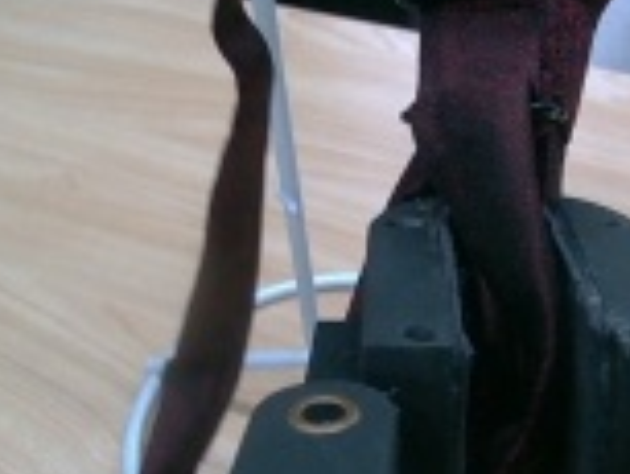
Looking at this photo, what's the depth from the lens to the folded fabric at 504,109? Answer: Around 9.0 centimetres.
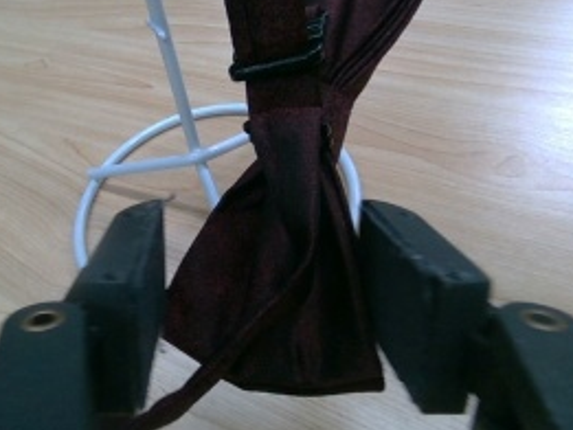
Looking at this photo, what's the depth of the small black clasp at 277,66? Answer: Around 8.0 centimetres.
